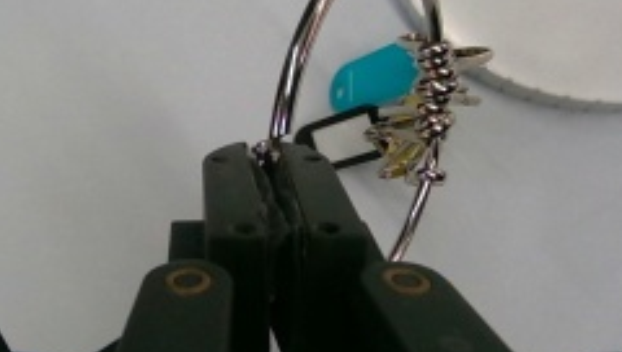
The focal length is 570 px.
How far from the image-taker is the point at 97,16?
266 millimetres

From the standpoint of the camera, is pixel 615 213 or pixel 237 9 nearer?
pixel 615 213

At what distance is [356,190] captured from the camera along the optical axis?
245mm

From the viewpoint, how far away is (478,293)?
9.32 inches

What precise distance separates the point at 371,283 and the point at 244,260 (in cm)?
1.8

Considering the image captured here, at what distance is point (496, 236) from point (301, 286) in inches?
6.81

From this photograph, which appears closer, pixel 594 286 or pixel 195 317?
pixel 195 317

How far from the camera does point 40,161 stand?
26.6 cm

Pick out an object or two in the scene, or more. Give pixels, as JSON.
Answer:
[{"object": "key ring", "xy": [340, 42]}]

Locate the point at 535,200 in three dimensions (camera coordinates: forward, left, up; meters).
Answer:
(0.236, -0.085, -0.009)

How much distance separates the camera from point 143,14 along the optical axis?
0.263m

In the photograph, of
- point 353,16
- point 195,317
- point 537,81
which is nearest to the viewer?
point 195,317

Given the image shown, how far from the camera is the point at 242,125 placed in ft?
0.830

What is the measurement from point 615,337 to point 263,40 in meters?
0.181

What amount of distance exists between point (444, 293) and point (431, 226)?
17.0 cm

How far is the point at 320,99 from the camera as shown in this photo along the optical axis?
0.817 feet

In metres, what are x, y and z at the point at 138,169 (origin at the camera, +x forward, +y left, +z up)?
(0.259, 0.082, 0.003)

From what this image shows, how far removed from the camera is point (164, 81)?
26.0 centimetres
